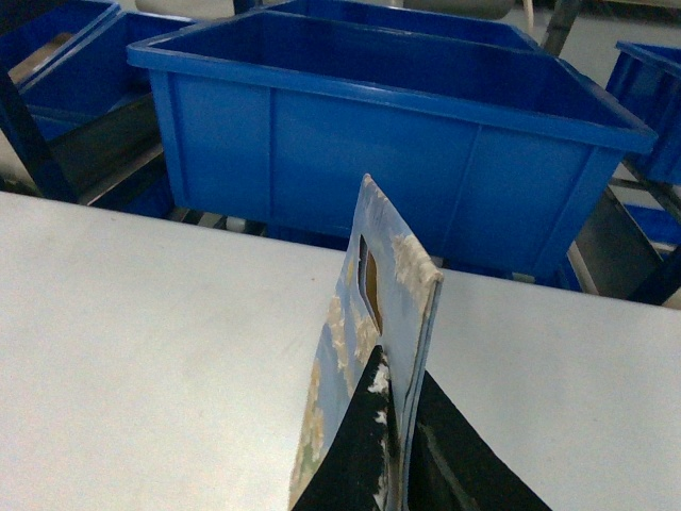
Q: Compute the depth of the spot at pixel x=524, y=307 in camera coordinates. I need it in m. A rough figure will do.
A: The depth is 0.37 m.
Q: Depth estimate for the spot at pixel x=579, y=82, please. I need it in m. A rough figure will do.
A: It's about 0.49 m away.
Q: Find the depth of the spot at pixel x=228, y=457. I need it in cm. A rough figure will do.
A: 27 cm, roughly.
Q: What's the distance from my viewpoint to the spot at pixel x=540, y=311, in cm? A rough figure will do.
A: I'd estimate 37 cm.
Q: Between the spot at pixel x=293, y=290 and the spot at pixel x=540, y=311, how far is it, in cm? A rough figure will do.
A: Somewhere around 21 cm.
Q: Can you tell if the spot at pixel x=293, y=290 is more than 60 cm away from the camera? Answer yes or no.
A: no
